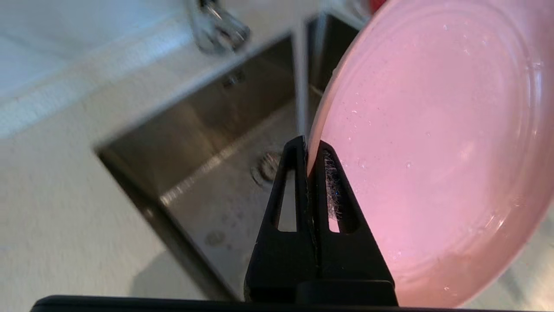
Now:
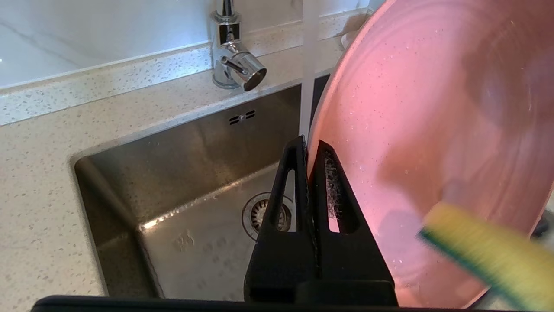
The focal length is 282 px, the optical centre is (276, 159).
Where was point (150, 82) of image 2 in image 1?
[141, 62]
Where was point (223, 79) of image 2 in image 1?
[209, 45]
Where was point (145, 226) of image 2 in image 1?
[167, 197]
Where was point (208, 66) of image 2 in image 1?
[190, 35]
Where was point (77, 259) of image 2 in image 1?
[134, 227]
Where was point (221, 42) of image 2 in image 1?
[201, 9]
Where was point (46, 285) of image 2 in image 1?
[117, 251]
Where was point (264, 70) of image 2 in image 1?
[246, 29]
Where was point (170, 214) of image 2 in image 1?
[186, 182]
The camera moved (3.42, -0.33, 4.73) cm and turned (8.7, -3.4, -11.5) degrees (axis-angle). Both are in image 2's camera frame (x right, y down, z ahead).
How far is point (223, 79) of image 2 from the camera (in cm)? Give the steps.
Same point in image 1: (209, 45)
Lens distortion: small
Corrected for the turn = (209, 45) rotated by (-8.7, 3.4, 11.5) degrees = (248, 84)
Disparity in x = 248 − 223 = 25 px
Pixels from centre = 248 − 276 = -28 px
Depth = (focal length × move right − pixels from centre × move ahead) ÷ disparity = (282 × 3.42 − (-28) × 4.73) ÷ 25 = (964.44 − (-132.44)) ÷ 25 = 1096.88 ÷ 25 = 43.9 cm
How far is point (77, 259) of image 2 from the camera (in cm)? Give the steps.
Same point in image 1: (134, 227)
Lens distortion: small
Corrected for the turn = (134, 227) rotated by (-8.7, 3.4, 11.5) degrees = (134, 242)
Disparity in x = 134 − 77 = 57 px
Pixels from centre = 134 − 276 = -142 px
Depth = (focal length × move right − pixels from centre × move ahead) ÷ disparity = (282 × 3.42 − (-142) × 4.73) ÷ 57 = (964.44 − (-671.66)) ÷ 57 = 1636.1 ÷ 57 = 28.7 cm
